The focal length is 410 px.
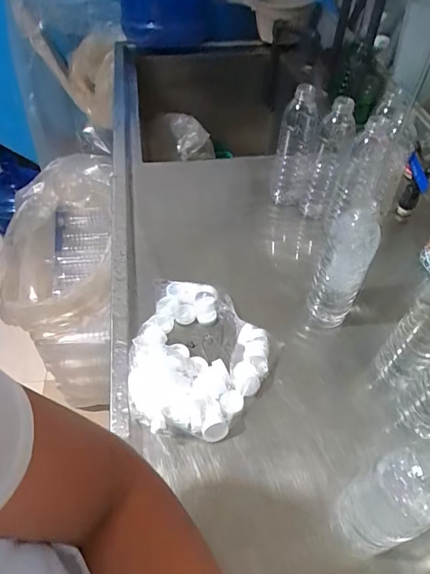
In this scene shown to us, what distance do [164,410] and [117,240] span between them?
12.77 inches

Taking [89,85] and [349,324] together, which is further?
[89,85]

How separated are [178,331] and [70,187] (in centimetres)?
82.4

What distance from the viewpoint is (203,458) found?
1.638ft

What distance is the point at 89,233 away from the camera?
1511 mm

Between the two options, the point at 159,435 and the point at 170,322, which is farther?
the point at 170,322

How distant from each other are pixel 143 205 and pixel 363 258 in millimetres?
606

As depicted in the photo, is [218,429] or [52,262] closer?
[218,429]

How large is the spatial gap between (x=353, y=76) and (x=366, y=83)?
4.6 centimetres

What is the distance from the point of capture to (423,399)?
1.571 ft

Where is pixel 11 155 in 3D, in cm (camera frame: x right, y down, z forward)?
(-94.9, -61.1, 193.6)

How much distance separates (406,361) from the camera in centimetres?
50.6

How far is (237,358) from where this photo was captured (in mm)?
559

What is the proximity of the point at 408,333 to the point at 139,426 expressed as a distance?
0.342 metres

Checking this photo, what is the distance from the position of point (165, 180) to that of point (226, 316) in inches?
16.17

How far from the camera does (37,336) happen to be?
1104 mm

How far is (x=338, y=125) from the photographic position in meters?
0.655

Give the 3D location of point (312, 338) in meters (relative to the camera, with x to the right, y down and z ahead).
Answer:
(0.149, 0.078, 0.635)

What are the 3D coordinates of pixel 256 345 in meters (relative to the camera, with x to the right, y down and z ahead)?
(0.056, 0.079, 0.562)

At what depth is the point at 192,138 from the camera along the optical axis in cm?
114.8

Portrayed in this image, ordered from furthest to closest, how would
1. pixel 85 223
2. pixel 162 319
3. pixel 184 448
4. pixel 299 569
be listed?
pixel 85 223, pixel 162 319, pixel 184 448, pixel 299 569

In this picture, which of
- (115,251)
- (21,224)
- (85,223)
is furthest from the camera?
(85,223)

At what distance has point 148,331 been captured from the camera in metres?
0.556
